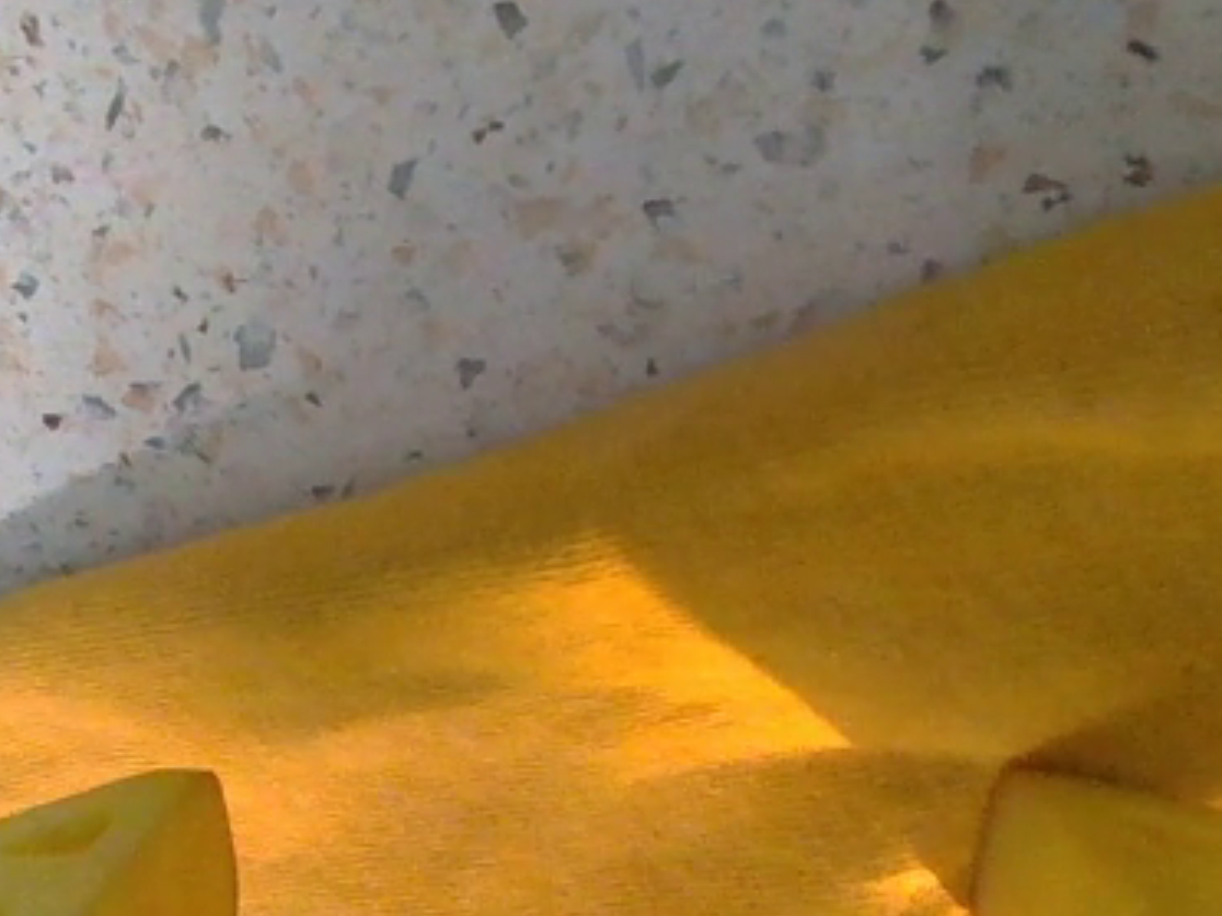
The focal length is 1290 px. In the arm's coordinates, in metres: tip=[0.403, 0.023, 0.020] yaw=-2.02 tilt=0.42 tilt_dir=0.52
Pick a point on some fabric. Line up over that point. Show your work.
Fabric: at (606, 730)
Spot straight below the gripper: (645, 781)
Offset right in the image ~ -0.004 m
Offset up in the image ~ 0.004 m
Image right, in the arm's axes = (cos(yaw), sin(yaw)) = (cos(-2.02), sin(-2.02)) = (-0.434, -0.901)
Image up, in the arm's axes = (-sin(yaw), cos(yaw)) = (0.901, -0.434)
Move = offset right * image right + offset up * image up = -0.004 * (-0.434, -0.901) + 0.004 * (0.901, -0.434) = (0.005, 0.002) m
New position = tip + move = (0.403, 0.023) + (0.005, 0.002) = (0.408, 0.025) m
Distance to move = sqrt(0.005**2 + 0.002**2) = 0.005 m
Already lined up (within 0.02 m)? 0.005 < 0.02, so yes
